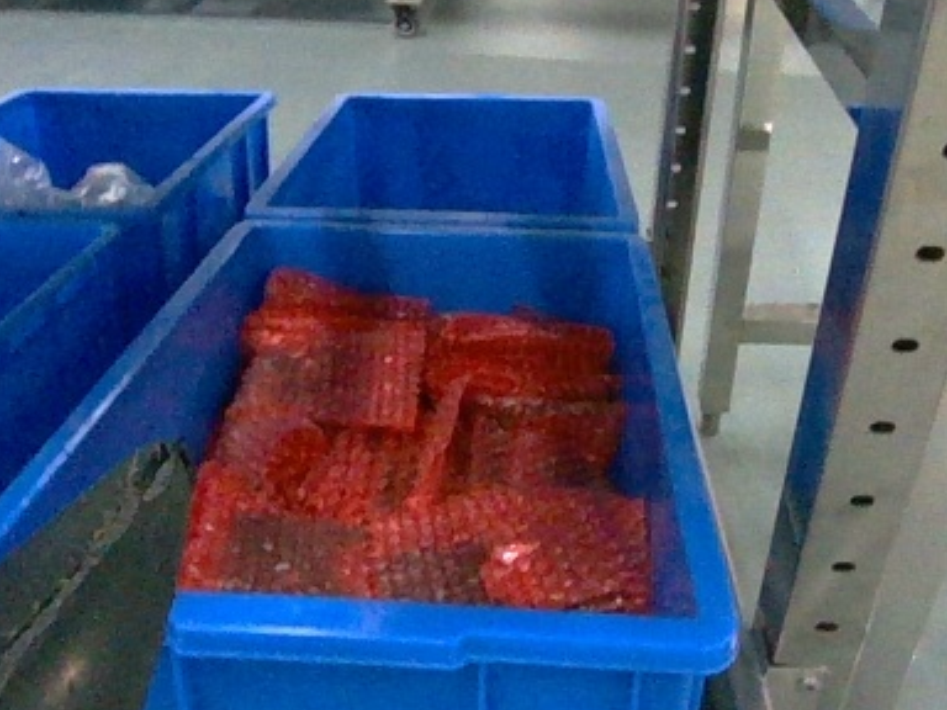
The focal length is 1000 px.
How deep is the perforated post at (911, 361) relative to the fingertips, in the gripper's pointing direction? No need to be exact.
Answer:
About 12 in
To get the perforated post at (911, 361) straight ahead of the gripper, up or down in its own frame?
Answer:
Down
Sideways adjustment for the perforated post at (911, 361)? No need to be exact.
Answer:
Right 7 in
